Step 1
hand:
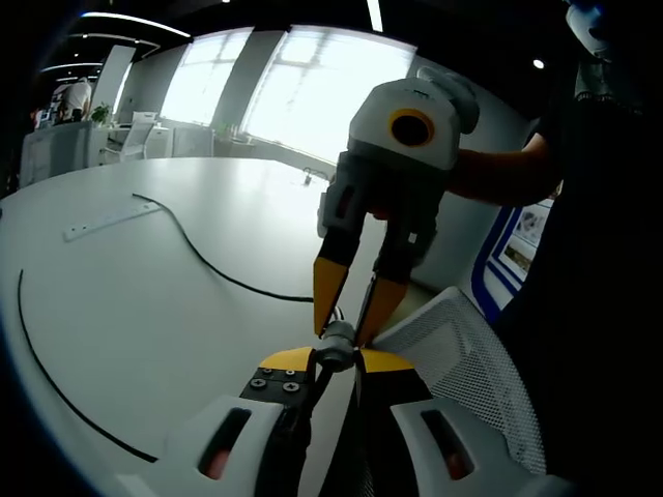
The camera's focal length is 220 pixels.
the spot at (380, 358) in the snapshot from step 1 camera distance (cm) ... 10
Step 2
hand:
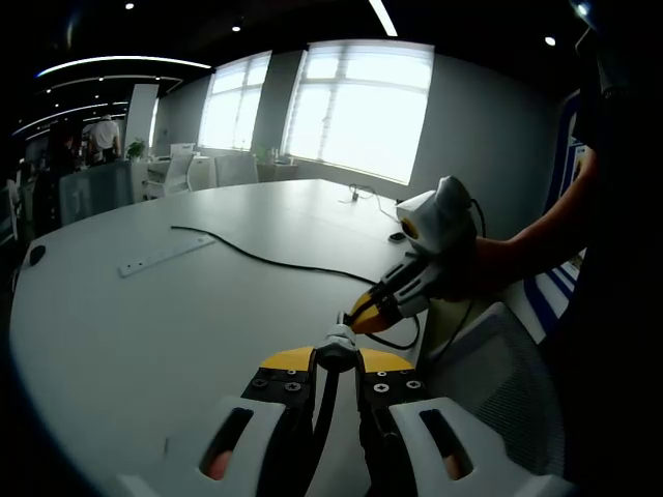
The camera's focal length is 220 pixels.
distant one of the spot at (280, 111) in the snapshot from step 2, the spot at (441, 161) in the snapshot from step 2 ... spot at (280, 111) in the snapshot from step 2
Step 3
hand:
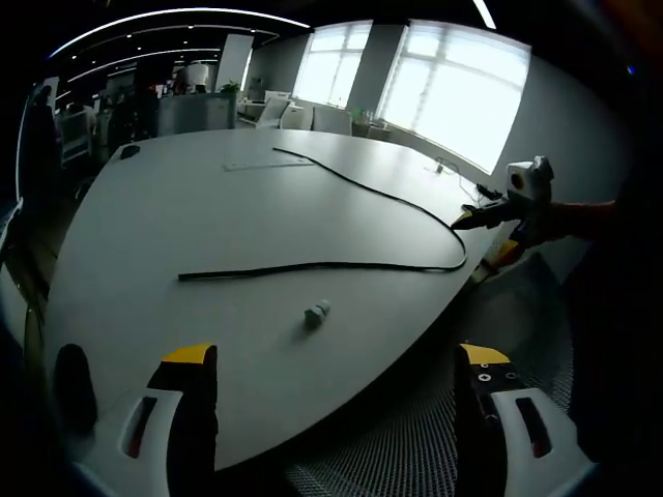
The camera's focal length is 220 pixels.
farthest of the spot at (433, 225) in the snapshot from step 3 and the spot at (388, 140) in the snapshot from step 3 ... spot at (388, 140) in the snapshot from step 3
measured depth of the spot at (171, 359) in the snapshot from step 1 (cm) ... 18
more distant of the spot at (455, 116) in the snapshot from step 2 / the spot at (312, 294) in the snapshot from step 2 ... spot at (455, 116) in the snapshot from step 2
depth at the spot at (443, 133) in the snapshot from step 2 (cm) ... 178
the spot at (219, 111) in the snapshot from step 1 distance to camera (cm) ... 255
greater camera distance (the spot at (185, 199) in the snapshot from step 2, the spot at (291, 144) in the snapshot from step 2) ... spot at (291, 144) in the snapshot from step 2
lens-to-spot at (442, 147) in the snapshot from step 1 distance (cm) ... 11
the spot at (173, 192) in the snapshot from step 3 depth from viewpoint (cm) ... 38
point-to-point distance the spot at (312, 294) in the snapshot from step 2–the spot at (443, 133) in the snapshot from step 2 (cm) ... 218
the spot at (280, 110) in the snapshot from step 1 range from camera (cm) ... 237
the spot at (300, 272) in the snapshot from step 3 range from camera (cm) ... 31
